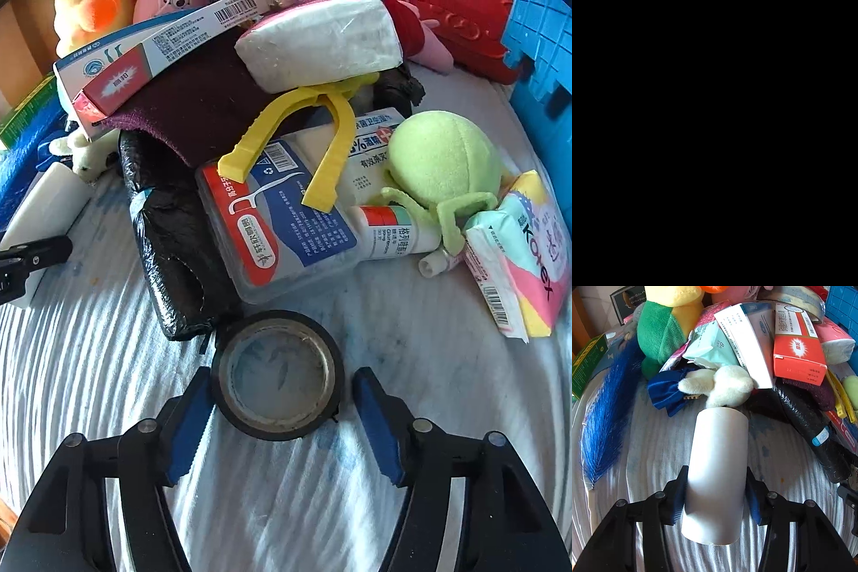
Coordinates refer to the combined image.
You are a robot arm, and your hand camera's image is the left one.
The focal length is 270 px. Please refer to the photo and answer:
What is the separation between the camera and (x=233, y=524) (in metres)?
0.092

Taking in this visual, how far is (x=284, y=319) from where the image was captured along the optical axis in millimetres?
119

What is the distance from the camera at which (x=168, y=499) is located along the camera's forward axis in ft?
0.315

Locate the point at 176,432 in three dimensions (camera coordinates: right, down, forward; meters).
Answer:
(-0.031, 0.041, 0.064)

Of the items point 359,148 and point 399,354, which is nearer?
point 399,354

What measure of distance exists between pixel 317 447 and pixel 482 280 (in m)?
0.123

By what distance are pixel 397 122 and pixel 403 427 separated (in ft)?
0.610

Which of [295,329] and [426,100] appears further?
[426,100]

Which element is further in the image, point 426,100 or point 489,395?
point 426,100

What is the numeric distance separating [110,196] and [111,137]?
0.153 ft

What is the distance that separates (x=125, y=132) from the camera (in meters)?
0.124

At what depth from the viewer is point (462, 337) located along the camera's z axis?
124mm

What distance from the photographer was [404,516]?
0.037 m

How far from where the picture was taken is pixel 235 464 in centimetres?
10.4

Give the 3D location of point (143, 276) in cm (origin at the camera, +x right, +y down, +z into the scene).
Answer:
(-7.9, -0.6, 13.6)

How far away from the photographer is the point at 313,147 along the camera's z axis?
0.135 meters

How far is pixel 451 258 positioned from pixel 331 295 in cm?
7.3
